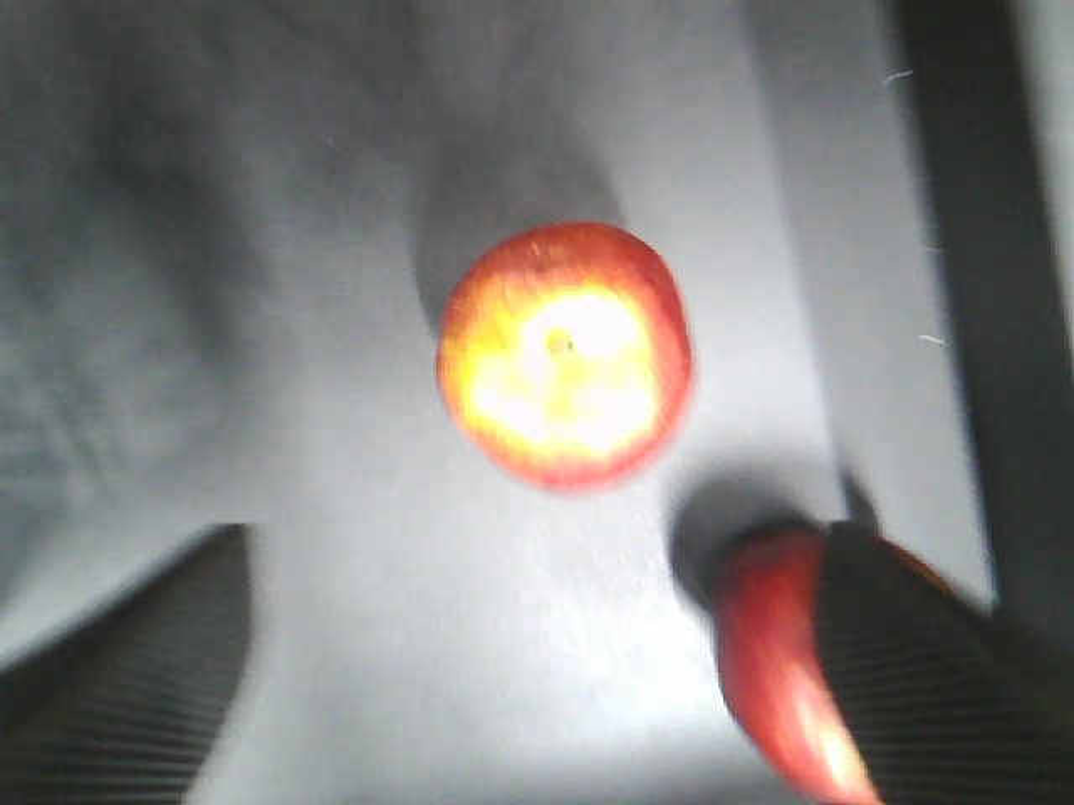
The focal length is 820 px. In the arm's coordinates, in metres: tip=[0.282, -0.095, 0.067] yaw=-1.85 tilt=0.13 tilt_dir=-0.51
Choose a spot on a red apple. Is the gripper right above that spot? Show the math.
Red apple: at (564, 354)
Spot straight below the gripper: (535, 421)
Error right in the image ≈ 0.007 m
Error up in the image ≈ 0.016 m
Image right, in the arm's axes = (cos(yaw), sin(yaw)) = (cos(-1.85), sin(-1.85)) = (-0.276, -0.961)
Image up, in the arm's axes = (-sin(yaw), cos(yaw)) = (0.961, -0.276)
Move = error right · image right + error up · image up = 0.007 · (-0.276, -0.961) + 0.016 · (0.961, -0.276) = (0.013, -0.011) m
Goal = tip + move = (0.282, -0.095) + (0.013, -0.011) = (0.295, -0.106) m
Distance to move = √(0.013² + (-0.011)²) = 0.017 m
Lined up (within 0.02 m)? 0.017 < 0.02, so yes
